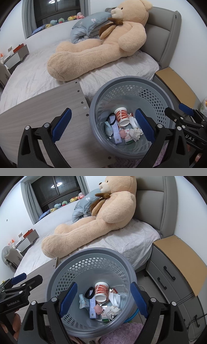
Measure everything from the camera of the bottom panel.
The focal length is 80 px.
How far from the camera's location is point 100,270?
32.6 centimetres

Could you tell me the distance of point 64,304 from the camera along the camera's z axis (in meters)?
0.07

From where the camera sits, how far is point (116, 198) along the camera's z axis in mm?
393

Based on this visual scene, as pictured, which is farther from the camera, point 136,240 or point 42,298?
point 136,240

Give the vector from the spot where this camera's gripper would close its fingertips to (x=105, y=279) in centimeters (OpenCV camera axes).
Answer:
(0.5, 3.5, 23.7)

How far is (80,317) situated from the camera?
0.27 m

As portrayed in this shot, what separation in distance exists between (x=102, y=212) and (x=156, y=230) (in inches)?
19.47

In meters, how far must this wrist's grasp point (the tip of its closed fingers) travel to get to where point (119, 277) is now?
0.16

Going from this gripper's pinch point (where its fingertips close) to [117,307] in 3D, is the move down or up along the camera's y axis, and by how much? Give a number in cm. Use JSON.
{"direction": "down", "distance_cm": 14.5}

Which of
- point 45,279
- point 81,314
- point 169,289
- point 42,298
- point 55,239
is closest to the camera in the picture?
point 42,298

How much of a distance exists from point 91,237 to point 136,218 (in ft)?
1.88

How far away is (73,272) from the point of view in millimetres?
298

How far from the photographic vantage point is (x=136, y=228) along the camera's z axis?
570 mm

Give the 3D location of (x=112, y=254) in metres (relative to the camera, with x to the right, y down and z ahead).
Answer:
(0.026, -0.029, 0.228)

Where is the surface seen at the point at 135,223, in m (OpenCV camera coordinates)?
(0.285, -0.371, 0.621)

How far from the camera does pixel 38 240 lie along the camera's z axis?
1214mm

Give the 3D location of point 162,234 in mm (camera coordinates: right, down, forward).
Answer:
(506, -256, 513)

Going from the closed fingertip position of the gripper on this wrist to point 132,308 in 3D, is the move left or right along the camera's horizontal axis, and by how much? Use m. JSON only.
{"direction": "right", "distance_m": 0.051}

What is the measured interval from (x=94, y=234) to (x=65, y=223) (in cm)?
129.1

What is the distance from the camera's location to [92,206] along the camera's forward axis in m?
0.59

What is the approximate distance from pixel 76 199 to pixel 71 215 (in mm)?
442

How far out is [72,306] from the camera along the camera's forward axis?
28.4 centimetres

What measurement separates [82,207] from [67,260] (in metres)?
0.89

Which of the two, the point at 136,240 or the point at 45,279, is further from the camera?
the point at 136,240

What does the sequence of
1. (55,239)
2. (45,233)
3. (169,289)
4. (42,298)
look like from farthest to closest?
(45,233) → (169,289) → (55,239) → (42,298)

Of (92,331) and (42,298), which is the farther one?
(42,298)

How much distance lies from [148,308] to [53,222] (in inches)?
77.36
